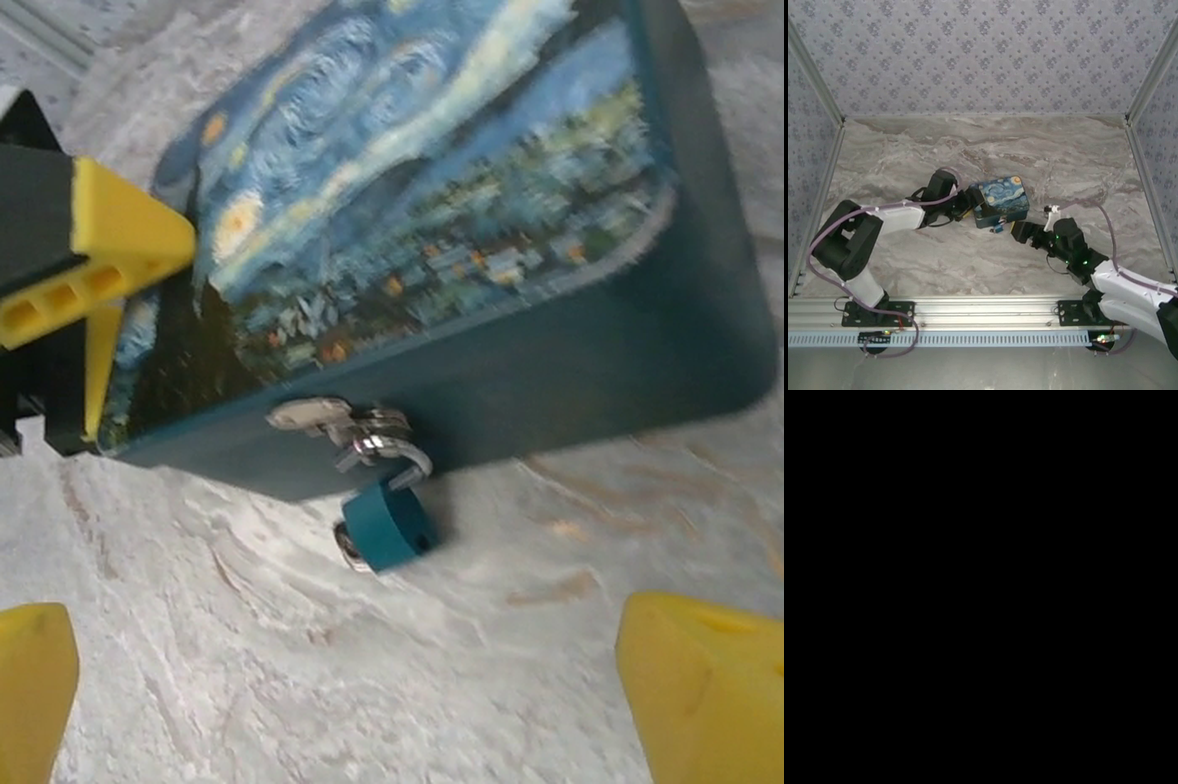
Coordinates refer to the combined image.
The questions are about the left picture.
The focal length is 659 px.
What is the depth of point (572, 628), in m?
0.16
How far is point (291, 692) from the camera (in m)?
0.21
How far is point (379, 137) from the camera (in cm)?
15.4
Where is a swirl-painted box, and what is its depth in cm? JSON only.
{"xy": [471, 197], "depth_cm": 12.5}
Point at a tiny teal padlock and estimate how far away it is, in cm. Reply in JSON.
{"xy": [387, 522], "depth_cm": 18.0}
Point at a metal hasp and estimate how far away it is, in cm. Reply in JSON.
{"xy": [333, 418], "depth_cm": 15.1}
